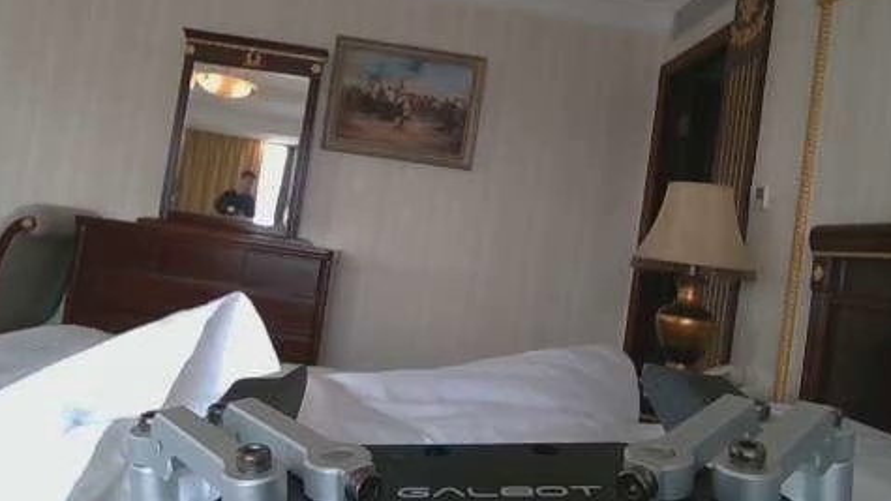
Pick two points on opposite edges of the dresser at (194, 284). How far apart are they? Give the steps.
True span: about 114.4 cm
Edge pixels: (75, 265), (325, 306)
Span in the image = sqrt((325 - 75)^2 + (306 - 265)^2) = 253 px
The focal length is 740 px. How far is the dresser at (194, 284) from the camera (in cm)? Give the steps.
Depth = focal length * true span / span in the image = 740 * 114.4 / 253 = 334.6 cm
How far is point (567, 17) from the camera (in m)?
4.028
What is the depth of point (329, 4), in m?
3.940
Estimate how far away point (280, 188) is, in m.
3.848
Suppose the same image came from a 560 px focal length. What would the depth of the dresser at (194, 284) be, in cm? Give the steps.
Depth = focal length * true span / span in the image = 560 * 114.4 / 253 = 253.2 cm
